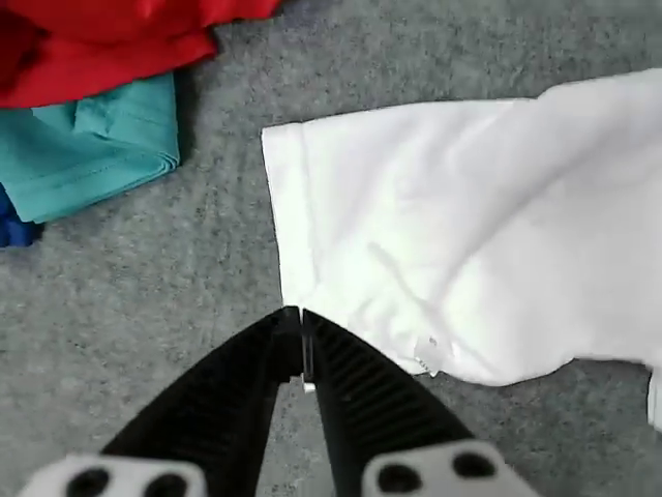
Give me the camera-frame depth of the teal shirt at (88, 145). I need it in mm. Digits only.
225
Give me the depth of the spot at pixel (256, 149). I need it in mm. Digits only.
243
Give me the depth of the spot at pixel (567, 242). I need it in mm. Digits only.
240
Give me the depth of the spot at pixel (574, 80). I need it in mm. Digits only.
234
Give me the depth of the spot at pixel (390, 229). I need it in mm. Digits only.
245
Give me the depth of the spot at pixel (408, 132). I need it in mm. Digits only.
238
